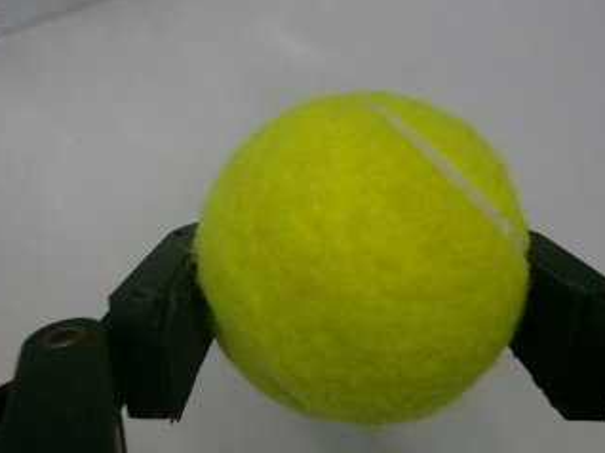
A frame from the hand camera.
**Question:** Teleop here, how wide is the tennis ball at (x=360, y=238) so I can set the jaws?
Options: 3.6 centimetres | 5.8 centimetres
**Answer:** 5.8 centimetres

